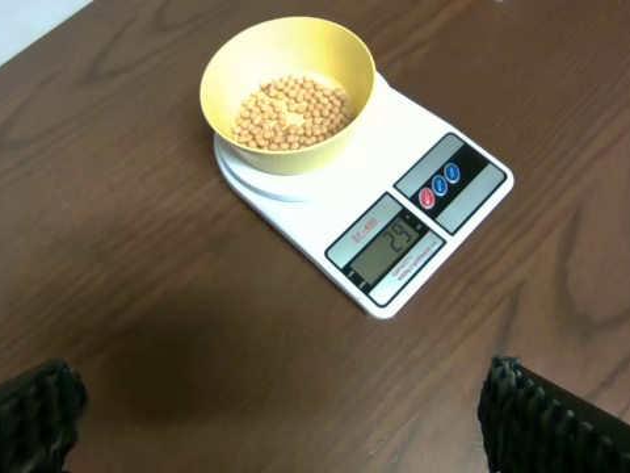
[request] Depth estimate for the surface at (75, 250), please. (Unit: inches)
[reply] Looks like 13.0 in.
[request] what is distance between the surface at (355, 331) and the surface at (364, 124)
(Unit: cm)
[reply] roughly 15.6 cm
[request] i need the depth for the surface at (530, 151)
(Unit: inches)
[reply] Somewhere near 13.7 in.
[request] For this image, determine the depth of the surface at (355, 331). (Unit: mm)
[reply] It's roughly 291 mm from the lens.
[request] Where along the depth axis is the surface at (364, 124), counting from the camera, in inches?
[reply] Around 13.1 in.
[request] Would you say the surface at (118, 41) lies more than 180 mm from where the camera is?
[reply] yes
